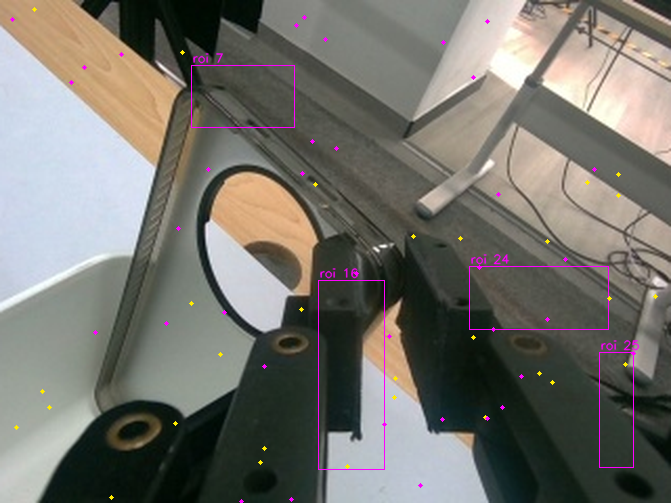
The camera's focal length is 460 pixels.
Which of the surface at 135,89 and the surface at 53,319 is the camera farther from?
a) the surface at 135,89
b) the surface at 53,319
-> a) the surface at 135,89
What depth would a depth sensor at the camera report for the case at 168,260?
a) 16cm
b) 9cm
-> a) 16cm
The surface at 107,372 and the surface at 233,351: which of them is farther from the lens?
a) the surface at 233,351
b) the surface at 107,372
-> b) the surface at 107,372
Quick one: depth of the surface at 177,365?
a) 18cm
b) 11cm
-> a) 18cm
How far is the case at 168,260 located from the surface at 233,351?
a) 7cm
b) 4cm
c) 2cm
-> b) 4cm
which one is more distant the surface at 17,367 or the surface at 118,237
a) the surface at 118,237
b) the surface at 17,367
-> a) the surface at 118,237
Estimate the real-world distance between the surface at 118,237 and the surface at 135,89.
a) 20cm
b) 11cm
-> a) 20cm
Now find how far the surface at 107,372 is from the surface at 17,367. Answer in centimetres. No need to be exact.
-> 4cm
